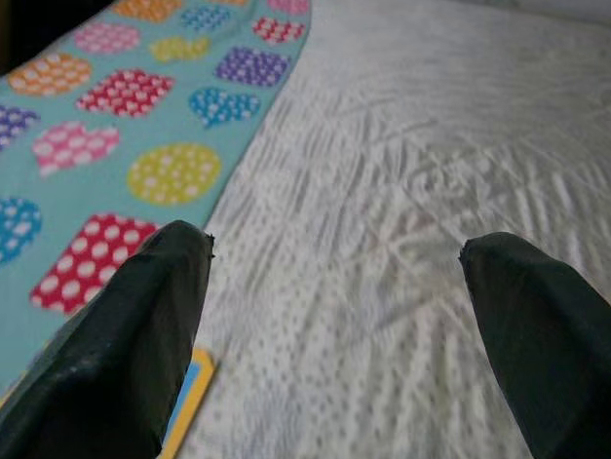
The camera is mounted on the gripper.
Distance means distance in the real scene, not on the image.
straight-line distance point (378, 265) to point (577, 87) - 69.1cm
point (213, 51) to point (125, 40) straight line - 18.2cm
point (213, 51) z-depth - 80.7cm
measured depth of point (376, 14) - 100.5cm
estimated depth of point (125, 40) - 80.5cm
